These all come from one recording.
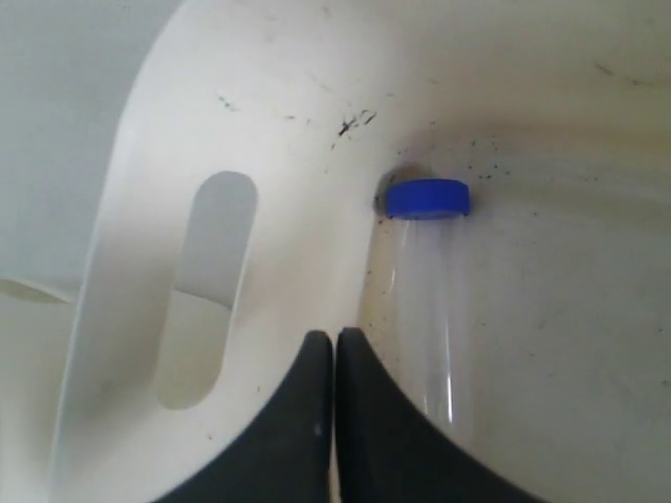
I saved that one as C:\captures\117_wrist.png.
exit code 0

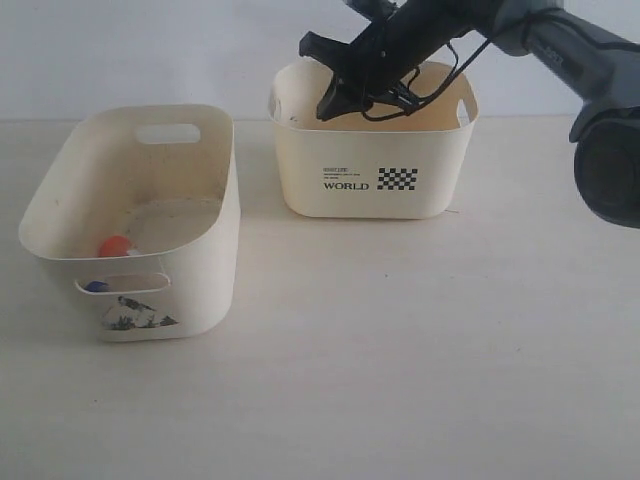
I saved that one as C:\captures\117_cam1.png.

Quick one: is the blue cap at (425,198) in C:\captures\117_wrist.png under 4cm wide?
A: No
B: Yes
B
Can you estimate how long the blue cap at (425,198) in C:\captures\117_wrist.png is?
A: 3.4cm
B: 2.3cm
A
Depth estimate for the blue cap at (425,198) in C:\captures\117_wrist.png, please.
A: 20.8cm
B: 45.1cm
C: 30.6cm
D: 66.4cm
A
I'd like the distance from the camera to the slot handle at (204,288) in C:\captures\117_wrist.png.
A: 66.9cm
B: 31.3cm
B
